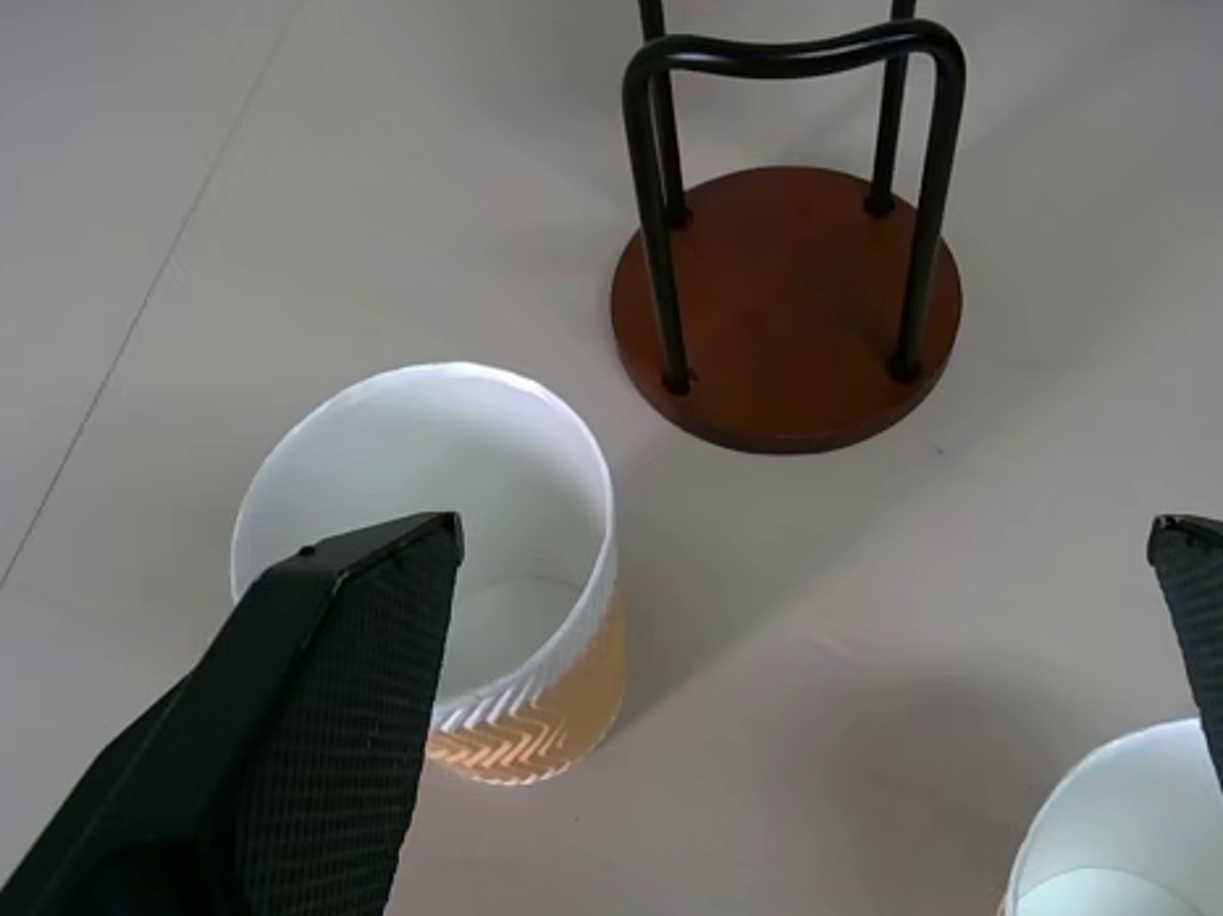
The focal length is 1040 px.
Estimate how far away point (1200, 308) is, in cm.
30.1
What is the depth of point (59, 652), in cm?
27.9
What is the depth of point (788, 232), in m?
0.320
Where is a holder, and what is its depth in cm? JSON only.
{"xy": [778, 274], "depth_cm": 31.3}
